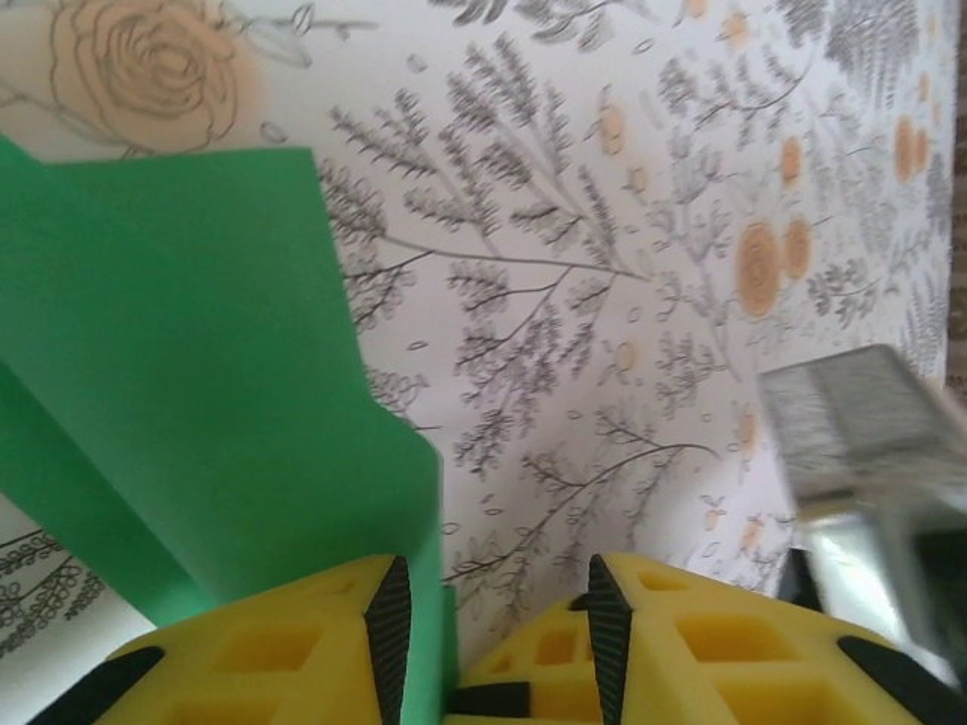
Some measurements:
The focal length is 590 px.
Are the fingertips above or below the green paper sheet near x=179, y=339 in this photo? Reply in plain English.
The fingertips appear below the green paper sheet near x=179, y=339 in the photo.
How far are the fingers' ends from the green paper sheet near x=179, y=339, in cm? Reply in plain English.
About 5.9cm from the green paper sheet near x=179, y=339.
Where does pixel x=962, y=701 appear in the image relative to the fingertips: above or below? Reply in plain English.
In the image, pixel x=962, y=701 is below the fingertips.
